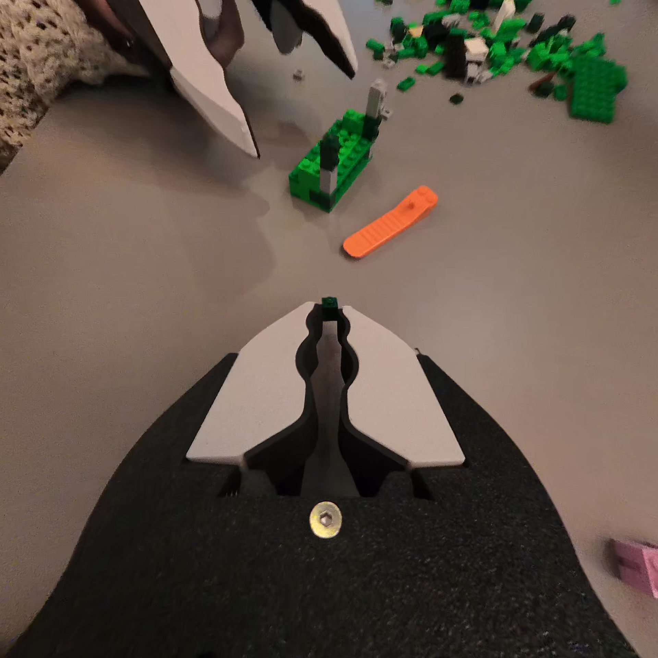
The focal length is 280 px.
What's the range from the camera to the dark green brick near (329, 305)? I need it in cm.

It's roughly 13.8 cm from the lens.

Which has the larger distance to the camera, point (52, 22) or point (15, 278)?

That's point (52, 22).

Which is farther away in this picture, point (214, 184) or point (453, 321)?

Point (214, 184).

